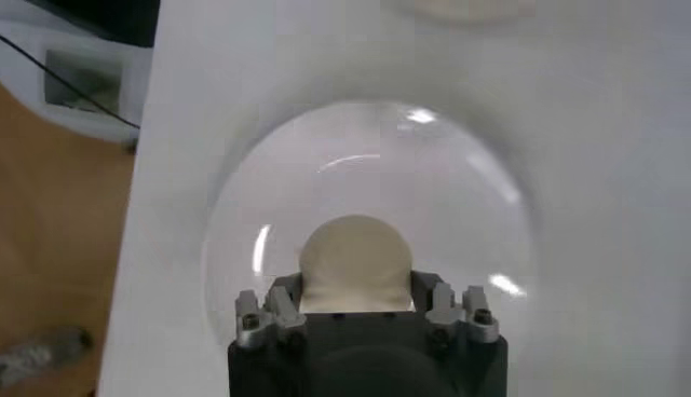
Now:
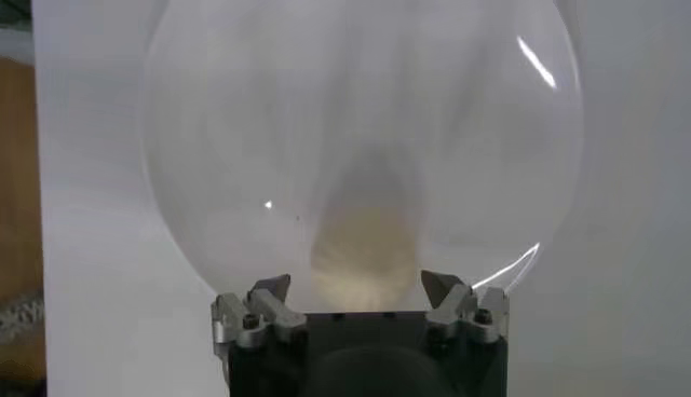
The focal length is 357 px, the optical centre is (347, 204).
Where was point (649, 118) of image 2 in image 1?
[595, 263]
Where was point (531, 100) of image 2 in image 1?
[500, 247]
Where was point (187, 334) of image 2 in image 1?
out of view
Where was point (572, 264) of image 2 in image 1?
[535, 379]
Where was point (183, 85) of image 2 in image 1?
[237, 222]
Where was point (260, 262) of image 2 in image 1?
hidden
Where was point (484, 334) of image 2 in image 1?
on the gripper
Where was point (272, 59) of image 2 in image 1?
[304, 204]
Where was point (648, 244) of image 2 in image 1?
[599, 366]
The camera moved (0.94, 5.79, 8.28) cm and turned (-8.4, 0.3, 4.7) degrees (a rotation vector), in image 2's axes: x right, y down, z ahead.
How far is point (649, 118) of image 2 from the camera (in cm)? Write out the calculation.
Same point in image 1: (595, 263)
Lens distortion: small
Corrected for the turn = (595, 263) rotated by (8.4, -0.3, -4.7) degrees = (592, 190)
Disparity in y = 190 − 118 = 72 px
Pixels from centre = 190 − 204 = -14 px
Depth = (focal length × move down − pixels from centre × move ahead) / disparity = (357 × 5.79 − (-14) × 8.28) / 72 = (2067.03 − (-115.92)) / 72 = 2182.95 / 72 = 30.3 cm
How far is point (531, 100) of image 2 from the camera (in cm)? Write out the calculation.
Same point in image 1: (500, 247)
Lens distortion: small
Corrected for the turn = (500, 247) rotated by (8.4, -0.3, -4.7) degrees = (498, 182)
Disparity in y = 182 − 100 = 82 px
Pixels from centre = 182 − 204 = -22 px
Depth = (focal length × move down − pixels from centre × move ahead) / disparity = (357 × 5.79 − (-22) × 8.28) / 82 = (2067.03 − (-182.16)) / 82 = 2249.19 / 82 = 27.4 cm
